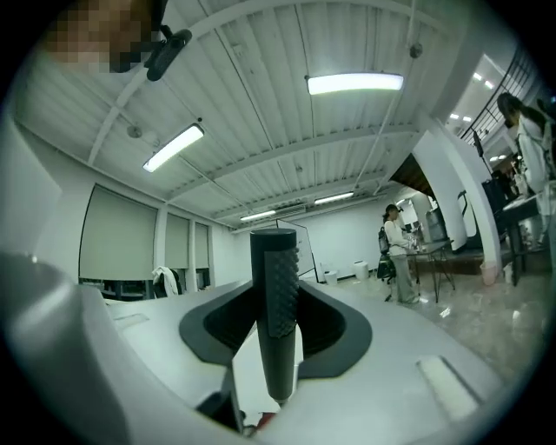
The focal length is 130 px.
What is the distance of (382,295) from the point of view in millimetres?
1930

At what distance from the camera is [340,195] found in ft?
11.617

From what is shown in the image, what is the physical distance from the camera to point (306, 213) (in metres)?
4.613

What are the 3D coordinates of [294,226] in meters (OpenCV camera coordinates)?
(0.266, 0.152, 2.332)

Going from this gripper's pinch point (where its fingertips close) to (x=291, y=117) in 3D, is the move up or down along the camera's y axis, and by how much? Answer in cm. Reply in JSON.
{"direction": "up", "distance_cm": 145.9}

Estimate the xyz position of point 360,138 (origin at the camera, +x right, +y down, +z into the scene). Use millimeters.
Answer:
(1359, -1317, 1792)

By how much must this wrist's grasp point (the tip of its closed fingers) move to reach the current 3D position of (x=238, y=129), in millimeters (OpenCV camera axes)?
(-573, -1310, 1533)

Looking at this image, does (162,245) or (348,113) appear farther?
(162,245)

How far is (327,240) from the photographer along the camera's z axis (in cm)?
445.4

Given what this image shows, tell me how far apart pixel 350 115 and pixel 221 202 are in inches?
138.88

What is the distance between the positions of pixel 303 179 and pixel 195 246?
3.621 metres

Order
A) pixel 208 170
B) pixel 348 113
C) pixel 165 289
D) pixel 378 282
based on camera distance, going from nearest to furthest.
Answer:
pixel 165 289
pixel 348 113
pixel 208 170
pixel 378 282

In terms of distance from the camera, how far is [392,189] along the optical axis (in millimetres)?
3960

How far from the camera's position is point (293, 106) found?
4.668 ft

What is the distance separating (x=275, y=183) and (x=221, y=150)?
1.523 m

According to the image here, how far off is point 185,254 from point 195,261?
323 mm

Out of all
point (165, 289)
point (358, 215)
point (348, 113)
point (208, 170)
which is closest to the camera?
point (165, 289)

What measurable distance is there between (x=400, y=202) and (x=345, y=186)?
300.2cm

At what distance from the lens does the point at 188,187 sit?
2433 millimetres

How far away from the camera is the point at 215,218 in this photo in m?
4.059

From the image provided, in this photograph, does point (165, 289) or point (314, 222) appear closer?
point (165, 289)

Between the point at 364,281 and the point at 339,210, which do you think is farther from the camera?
the point at 339,210

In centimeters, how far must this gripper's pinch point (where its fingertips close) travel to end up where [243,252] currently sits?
528.5

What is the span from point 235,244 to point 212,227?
4.251 feet

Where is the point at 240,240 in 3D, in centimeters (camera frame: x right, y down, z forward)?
(-157.7, 91.0, 518.6)

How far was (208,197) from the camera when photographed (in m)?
3.182

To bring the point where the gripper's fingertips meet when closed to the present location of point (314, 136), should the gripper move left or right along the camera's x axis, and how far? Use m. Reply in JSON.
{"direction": "right", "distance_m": 0.600}
